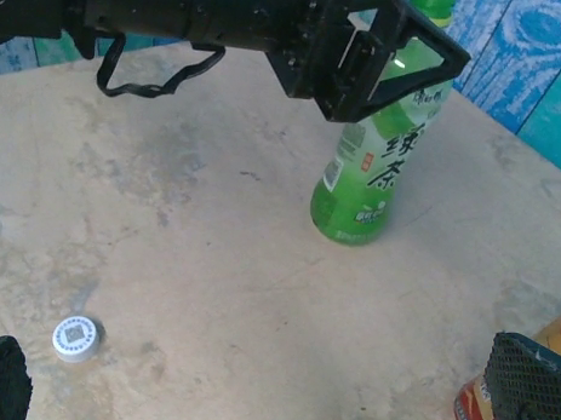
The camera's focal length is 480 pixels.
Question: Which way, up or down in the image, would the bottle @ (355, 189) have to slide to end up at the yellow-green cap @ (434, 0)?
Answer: Up

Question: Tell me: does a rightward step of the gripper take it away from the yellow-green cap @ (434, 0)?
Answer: Nope

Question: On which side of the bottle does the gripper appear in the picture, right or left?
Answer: Left

